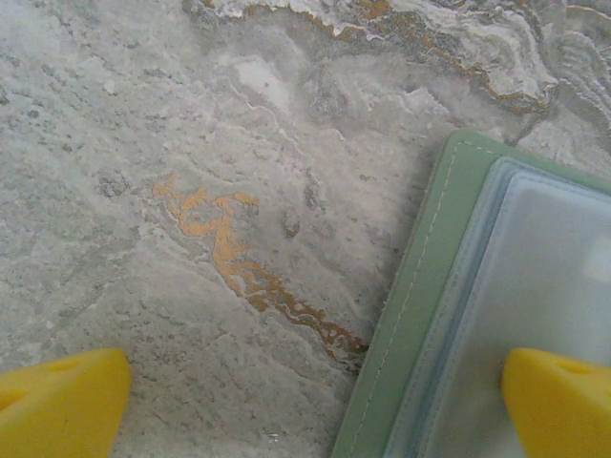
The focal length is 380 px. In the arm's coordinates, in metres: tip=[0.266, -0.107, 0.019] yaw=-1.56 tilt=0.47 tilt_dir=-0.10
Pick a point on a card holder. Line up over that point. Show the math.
Card holder: pixel (416, 316)
Spot straight below the gripper: (314, 361)
Offset right in the picture ≈ 0.026 m
Offset up in the picture ≈ 0.012 m
Picture right, in the arm's axes = (cos(yaw), sin(yaw)) = (cos(-1.56), sin(-1.56)) = (0.011, -1.000)
Picture up, in the arm's axes = (-sin(yaw), cos(yaw)) = (1.000, 0.011)
Move = offset right * picture right + offset up * picture up = 0.026 * (0.011, -1.000) + 0.012 * (1.000, 0.011) = (0.012, -0.026) m
New position = tip + move = (0.266, -0.107) + (0.012, -0.026) = (0.278, -0.133) m
Length of the move = sqrt(0.012^2 + (-0.026)^2) = 0.029 m
Lined up already (within 0.02 m)? 0.029 >= 0.02, so no
